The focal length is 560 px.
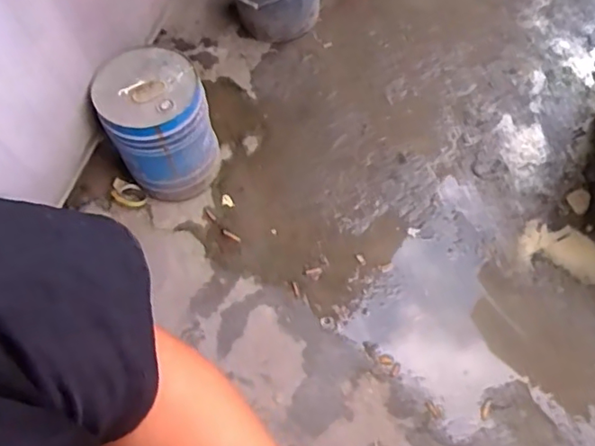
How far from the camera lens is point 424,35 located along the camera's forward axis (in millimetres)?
1998

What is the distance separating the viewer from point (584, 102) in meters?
1.852

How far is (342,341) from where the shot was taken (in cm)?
155.1

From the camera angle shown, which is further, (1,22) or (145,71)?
(145,71)

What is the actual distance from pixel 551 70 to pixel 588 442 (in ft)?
3.917

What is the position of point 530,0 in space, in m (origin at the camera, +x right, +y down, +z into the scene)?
(0.857, -0.819, 2.031)

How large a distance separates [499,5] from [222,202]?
125.7 centimetres

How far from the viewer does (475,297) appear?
5.176ft

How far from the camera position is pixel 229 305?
1.584 m

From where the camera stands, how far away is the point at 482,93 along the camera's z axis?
6.134 feet

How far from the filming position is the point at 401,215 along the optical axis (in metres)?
1.684

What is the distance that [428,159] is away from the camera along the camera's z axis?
5.784ft

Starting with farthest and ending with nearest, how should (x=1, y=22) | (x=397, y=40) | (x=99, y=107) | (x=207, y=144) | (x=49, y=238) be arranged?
(x=397, y=40) > (x=207, y=144) > (x=99, y=107) > (x=1, y=22) > (x=49, y=238)

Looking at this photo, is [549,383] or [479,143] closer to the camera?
[549,383]

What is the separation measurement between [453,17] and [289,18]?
614 millimetres

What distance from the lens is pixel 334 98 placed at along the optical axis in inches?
76.74

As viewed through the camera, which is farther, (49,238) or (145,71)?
(145,71)

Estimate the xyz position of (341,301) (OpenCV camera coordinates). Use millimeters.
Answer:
(126, 225, 1602)

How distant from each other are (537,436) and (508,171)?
778 mm

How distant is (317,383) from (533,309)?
64.4 centimetres

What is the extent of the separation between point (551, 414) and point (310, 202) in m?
0.894

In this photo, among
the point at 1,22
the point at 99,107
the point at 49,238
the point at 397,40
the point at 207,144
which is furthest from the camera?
the point at 397,40

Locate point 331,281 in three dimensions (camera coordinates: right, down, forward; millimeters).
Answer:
(100, 171, 1626)
